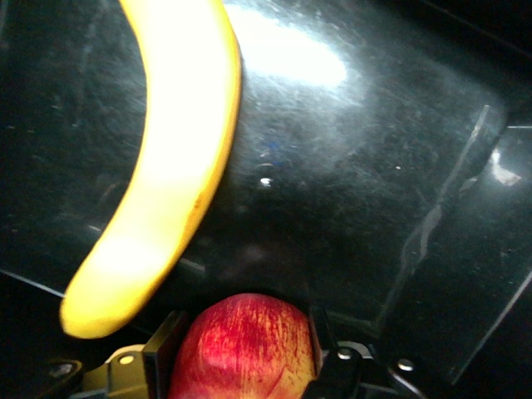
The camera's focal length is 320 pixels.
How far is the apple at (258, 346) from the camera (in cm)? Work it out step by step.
True size ~ 5.1 cm
Edge pixels: (181, 346), (312, 346)
Size in pixels = 312 - 181 = 131 px
Depth = focal length * true size / size in pixels = 320 * 5.1 / 131 = 12.5 cm
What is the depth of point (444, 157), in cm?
15.9
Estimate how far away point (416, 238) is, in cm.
17.0
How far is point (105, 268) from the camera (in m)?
0.141
